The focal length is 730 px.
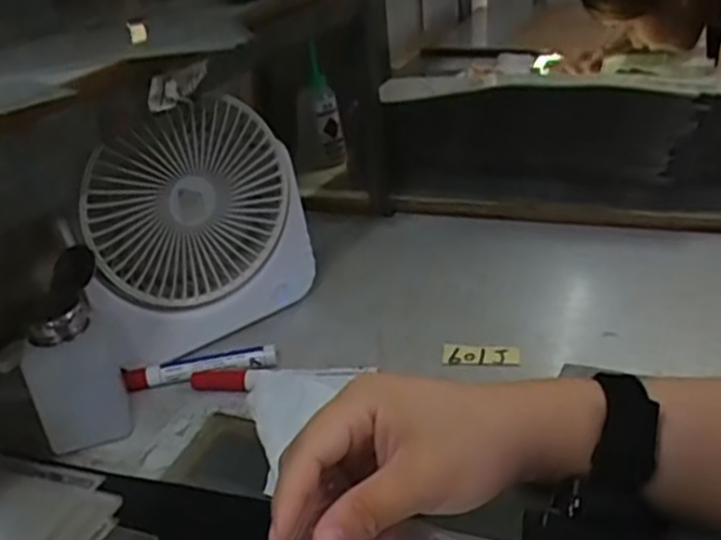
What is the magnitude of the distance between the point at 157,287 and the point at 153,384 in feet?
0.244

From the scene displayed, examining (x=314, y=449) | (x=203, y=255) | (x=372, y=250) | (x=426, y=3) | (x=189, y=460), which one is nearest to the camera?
(x=314, y=449)

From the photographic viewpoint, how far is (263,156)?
0.579 m

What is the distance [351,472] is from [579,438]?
0.109 metres

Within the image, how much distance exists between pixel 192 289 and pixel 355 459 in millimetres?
279

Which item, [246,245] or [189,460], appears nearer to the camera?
[189,460]

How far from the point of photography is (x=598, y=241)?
687 mm

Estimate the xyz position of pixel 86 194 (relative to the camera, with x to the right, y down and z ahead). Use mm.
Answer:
(-188, -52, 499)

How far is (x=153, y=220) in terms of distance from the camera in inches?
21.61

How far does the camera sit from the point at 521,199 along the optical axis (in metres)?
0.815

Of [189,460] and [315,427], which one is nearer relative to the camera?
[315,427]

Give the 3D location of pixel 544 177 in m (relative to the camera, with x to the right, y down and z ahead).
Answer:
(0.203, -0.103, 0.803)

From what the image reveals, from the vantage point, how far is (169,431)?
20.16 inches

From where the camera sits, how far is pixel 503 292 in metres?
0.676

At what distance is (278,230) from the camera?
23.64 inches

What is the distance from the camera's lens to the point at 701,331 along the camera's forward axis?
0.575m

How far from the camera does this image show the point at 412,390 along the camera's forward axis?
1.123ft

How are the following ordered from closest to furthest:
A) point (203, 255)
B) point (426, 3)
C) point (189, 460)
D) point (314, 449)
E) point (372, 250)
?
point (314, 449), point (189, 460), point (203, 255), point (372, 250), point (426, 3)

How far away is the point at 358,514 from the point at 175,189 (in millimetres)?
309

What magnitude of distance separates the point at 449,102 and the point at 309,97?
0.196m

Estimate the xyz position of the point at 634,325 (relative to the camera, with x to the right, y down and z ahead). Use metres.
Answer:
(0.217, 0.044, 0.577)

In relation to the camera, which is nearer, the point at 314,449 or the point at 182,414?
the point at 314,449

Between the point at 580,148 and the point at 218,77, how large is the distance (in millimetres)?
429
